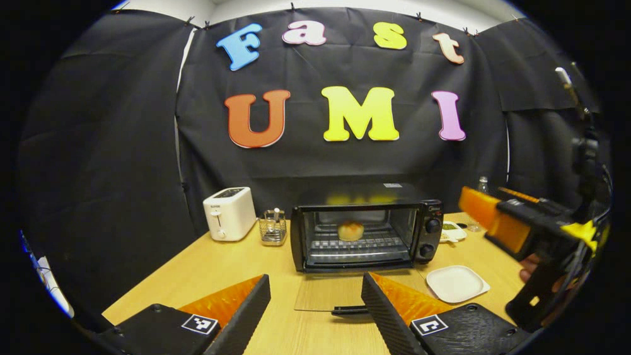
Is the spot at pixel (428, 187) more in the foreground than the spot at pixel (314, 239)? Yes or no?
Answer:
No.
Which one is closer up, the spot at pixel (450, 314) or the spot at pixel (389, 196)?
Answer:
The spot at pixel (450, 314).
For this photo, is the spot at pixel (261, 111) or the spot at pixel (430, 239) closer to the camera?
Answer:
The spot at pixel (430, 239).
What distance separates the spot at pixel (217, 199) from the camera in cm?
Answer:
55.6 centimeters.
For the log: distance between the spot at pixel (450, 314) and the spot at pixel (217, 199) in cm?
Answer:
61.8 centimeters.
